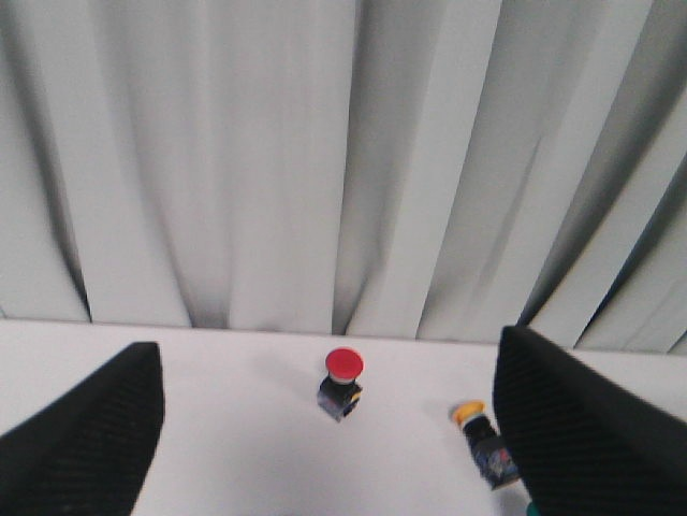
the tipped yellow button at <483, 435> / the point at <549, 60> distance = 360 mm.
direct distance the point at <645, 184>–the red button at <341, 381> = 340 mm.
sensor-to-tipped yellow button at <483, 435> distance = 535 mm.
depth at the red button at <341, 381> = 525 mm.
